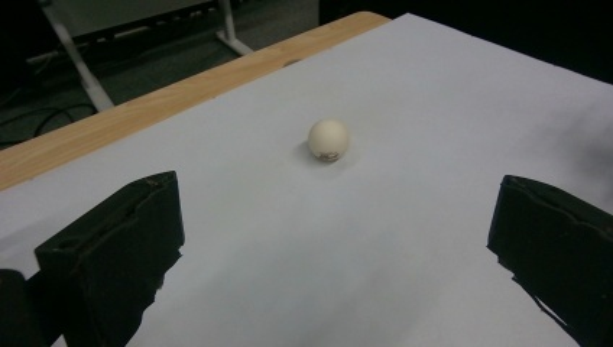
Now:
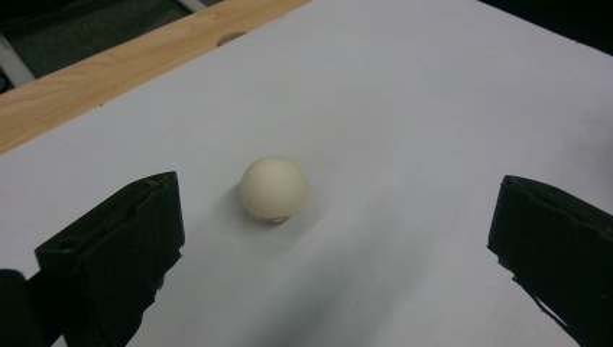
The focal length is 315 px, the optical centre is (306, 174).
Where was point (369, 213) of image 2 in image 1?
[389, 161]
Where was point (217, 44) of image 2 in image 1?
[283, 65]
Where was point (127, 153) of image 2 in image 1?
[232, 124]
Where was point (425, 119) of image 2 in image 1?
[431, 111]
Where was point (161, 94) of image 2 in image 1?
[250, 93]
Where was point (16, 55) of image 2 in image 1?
[103, 90]
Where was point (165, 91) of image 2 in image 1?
[253, 91]
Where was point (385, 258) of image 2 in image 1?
[398, 185]
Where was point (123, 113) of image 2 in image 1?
[227, 103]
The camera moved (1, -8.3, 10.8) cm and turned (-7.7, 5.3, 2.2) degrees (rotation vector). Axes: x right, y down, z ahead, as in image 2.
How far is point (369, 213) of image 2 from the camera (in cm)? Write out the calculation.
In image 1: (389, 161)
Lens distortion: small
Without the rotation = (389, 161) rotated by (7.7, -5.3, -2.2) degrees = (358, 116)
Parallax in y = 116 − 213 = -97 px
Pixels from centre = 116 − 174 = -58 px
Depth = (focal length × move down − pixels from centre × move ahead) / parallax = (315 × (-8.3) − (-58) × 10.8) / (-97) = (-2614.5 − (-626.4)) / (-97) = -1988.1 / (-97) = 20.5 cm
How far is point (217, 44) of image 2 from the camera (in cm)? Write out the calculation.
In image 1: (283, 65)
Lens distortion: small
Without the rotation = (283, 65) rotated by (7.7, -5.3, -2.2) degrees = (246, 15)
Parallax in x = 246 − 217 = 29 px
Pixels from centre = 246 − 306 = -60 px
Depth = (focal length × move right − pixels from centre × move ahead) / parallax = (315 × 1 − (-60) × 10.8) / 29 = (315 − (-648)) / 29 = 963 / 29 = 33.2 cm
